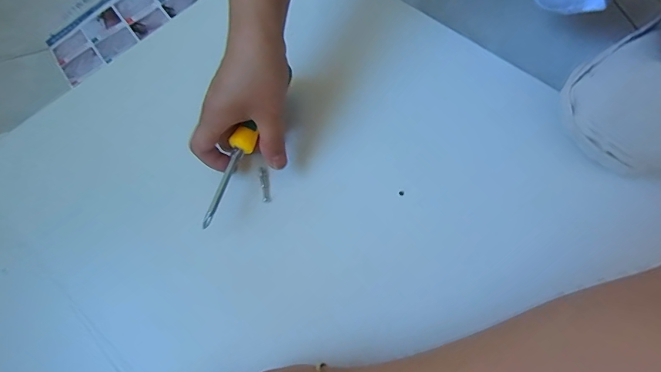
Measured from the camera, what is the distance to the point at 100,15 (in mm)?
569

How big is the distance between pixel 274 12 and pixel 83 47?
400 mm

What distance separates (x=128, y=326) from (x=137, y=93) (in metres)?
0.278

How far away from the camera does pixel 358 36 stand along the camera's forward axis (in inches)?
16.40

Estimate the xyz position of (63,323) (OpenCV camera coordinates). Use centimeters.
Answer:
(-30.9, 15.9, 45.7)

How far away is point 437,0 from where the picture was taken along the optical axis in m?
0.541

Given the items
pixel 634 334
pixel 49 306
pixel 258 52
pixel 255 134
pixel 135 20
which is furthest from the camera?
pixel 135 20

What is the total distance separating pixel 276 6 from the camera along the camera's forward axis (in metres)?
0.299

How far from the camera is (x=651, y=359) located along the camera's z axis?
0.158 meters

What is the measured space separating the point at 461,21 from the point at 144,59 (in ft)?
1.322

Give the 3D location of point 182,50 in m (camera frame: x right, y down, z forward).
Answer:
(-0.177, -0.162, 0.472)

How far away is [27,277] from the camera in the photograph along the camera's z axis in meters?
0.443

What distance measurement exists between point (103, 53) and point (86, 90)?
0.150m

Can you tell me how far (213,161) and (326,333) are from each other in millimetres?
246

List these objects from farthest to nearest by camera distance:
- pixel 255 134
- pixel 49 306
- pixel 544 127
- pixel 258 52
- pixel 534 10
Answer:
pixel 534 10 → pixel 49 306 → pixel 544 127 → pixel 255 134 → pixel 258 52

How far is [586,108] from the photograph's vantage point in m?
0.316

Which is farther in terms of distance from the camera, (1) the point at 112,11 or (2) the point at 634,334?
(1) the point at 112,11

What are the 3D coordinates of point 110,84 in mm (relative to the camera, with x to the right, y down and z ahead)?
(-246, -113, 440)

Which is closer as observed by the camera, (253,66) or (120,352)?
(253,66)

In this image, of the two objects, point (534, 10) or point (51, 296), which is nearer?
point (51, 296)

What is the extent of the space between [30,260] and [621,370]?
0.539m

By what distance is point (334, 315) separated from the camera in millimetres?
458

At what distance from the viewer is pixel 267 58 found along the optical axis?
30.2 cm
